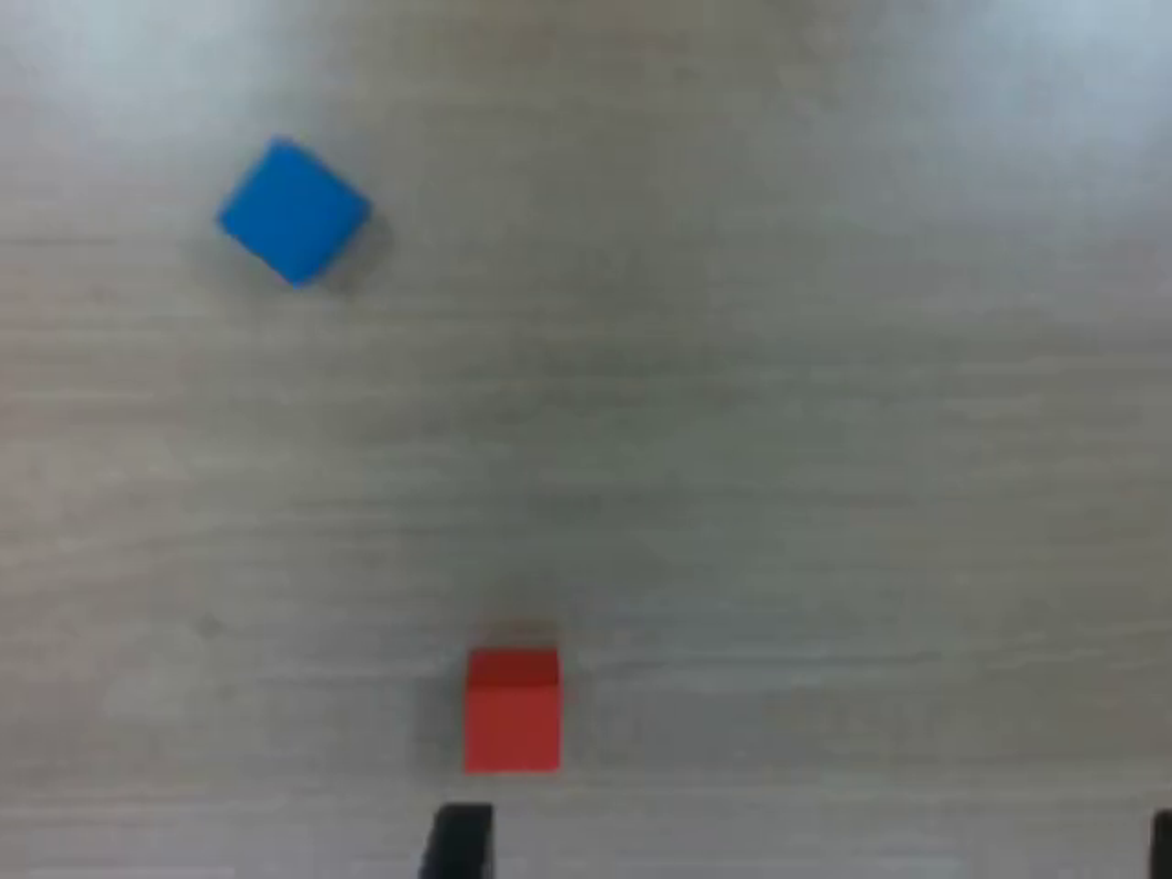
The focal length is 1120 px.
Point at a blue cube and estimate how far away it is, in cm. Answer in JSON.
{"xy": [293, 209], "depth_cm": 26.9}
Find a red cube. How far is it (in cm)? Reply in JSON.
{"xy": [510, 705], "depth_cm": 30.0}
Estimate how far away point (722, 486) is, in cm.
31.7
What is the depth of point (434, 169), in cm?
29.4
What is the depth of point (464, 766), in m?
0.331
